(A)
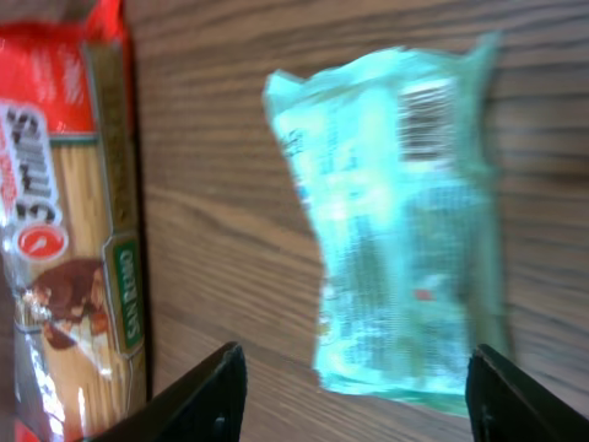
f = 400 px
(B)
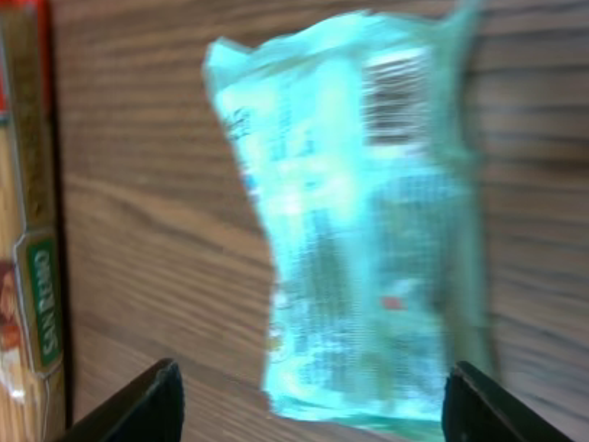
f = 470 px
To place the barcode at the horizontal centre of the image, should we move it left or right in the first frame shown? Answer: Left
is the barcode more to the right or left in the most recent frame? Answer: Right
